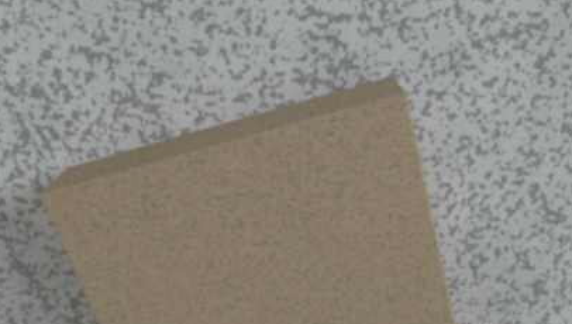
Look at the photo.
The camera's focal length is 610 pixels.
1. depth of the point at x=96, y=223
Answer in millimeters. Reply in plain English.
In this image, the depth of the point at x=96, y=223 is roughly 178 mm.
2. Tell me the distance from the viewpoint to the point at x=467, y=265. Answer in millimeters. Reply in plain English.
The point at x=467, y=265 is at a depth of 212 mm.
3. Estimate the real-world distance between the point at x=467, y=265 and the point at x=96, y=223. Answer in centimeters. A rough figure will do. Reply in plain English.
The point at x=96, y=223 lies at a distance from the point at x=467, y=265 of about 12 cm.
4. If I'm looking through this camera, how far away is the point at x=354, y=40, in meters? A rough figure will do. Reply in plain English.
The estimated depth of the point at x=354, y=40 from the camera is 0.19 m.
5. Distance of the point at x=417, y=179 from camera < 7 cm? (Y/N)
N
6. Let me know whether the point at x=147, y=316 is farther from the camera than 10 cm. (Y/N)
Y
